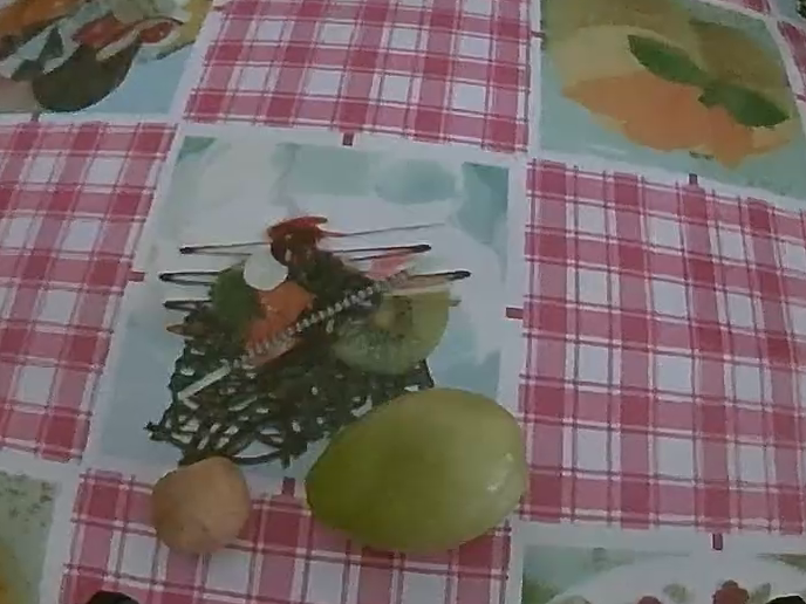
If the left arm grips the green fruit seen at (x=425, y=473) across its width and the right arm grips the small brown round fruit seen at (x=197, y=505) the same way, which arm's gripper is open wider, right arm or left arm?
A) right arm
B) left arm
B
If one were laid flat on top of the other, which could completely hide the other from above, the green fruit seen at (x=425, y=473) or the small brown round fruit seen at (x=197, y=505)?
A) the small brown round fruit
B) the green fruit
B
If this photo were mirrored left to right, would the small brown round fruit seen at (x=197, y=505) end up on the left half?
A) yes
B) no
B
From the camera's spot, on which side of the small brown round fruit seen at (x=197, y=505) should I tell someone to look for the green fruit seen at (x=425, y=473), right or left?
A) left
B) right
B
